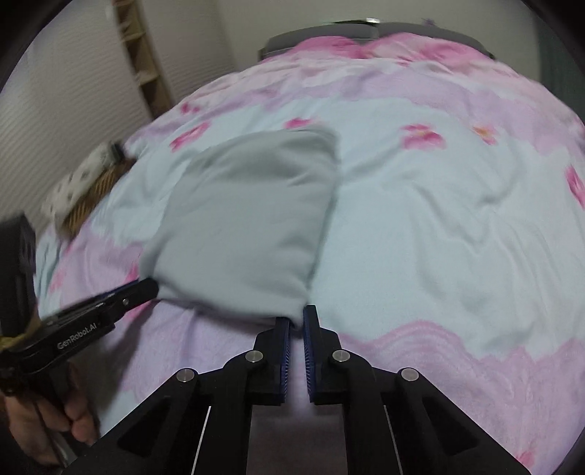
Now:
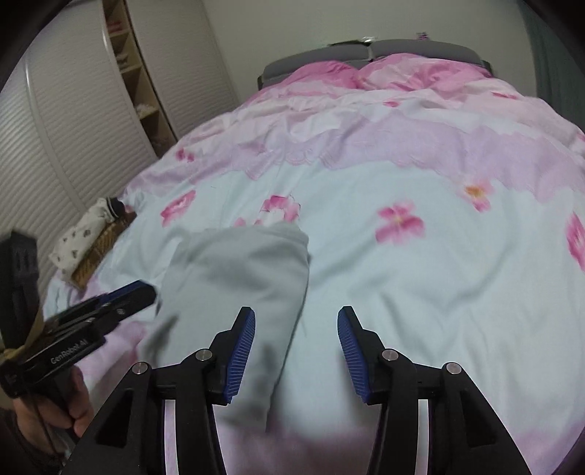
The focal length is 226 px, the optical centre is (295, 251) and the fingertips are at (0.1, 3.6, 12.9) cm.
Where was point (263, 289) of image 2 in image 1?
[293, 175]
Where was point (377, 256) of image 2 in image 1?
[405, 158]
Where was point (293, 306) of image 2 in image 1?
[327, 188]
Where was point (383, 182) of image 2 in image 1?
[402, 110]
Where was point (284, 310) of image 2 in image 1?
[317, 190]
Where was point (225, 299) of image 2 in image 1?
[248, 191]
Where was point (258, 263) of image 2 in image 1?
[289, 152]
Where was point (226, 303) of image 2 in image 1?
[249, 195]
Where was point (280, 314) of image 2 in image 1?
[314, 194]
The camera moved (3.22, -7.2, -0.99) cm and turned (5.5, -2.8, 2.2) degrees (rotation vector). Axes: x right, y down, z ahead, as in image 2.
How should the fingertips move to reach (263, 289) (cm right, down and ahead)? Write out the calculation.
In image 1: (293, 175)
Lens distortion: small
Without the rotation = (293, 175) rotated by (-5.5, 2.8, -2.2) degrees = (302, 198)
Shift in y = 198 - 289 = -91 px
Pixels from centre = 198 - 251 = -53 px
Depth = (focal length * move down - pixels from centre * move ahead) / shift = (226 * (-7.2) - (-53) * (-0.99)) / (-91) = (-1627.2 - 52.47) / (-91) = -1679.67 / (-91) = 18.5 cm
Right of the camera = (x - centre x) * depth / focal length = (263 - 295) * 18.5 / 226 = -2.6 cm
Down from the camera = (y - centre y) * depth / focal length = (289 - 251) * 18.5 / 226 = 3.1 cm
Offset = (right, down, depth) - fingertips = (-2.6, 3.1, 18.5) - (0.1, 3.6, 12.9) = (-2.7, -0.5, 5.6) cm
Is that point where the fingertips would close? no
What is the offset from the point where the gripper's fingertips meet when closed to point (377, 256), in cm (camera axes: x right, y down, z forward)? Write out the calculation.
In image 1: (405, 158)
Lens distortion: too large to triangulate
Depth ≈ 17.5 cm
Right of the camera ≈ 6.6 cm
Down from the camera ≈ 0.4 cm
Offset = (right, down, depth) - fingertips = (6.6, 0.4, 17.5) - (0.1, 3.6, 12.9) = (6.5, -3.2, 4.6) cm
Is that point where the fingertips would close? no
